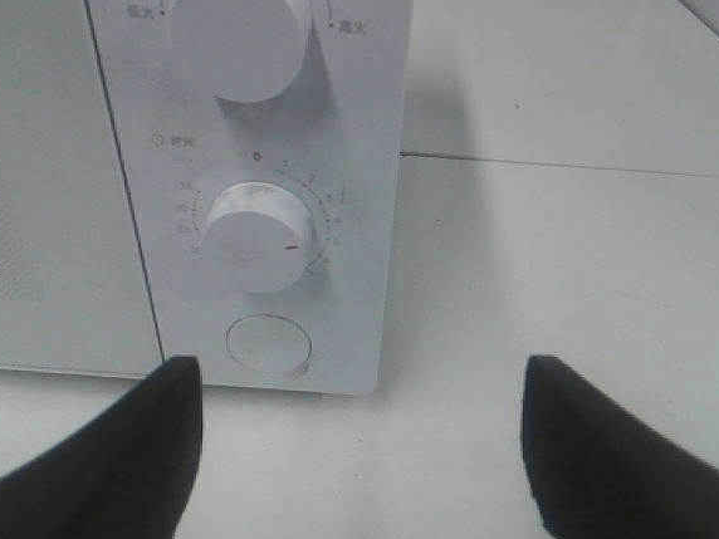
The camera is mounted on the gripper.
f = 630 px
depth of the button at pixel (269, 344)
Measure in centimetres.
approx. 26.2 centimetres

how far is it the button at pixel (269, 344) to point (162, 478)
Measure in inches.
approx. 6.5 inches

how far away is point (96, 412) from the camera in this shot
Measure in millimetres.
approx. 287 millimetres

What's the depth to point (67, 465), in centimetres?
approx. 8.0 centimetres

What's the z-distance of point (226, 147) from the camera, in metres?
approx. 0.204 metres

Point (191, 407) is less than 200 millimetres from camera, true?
yes

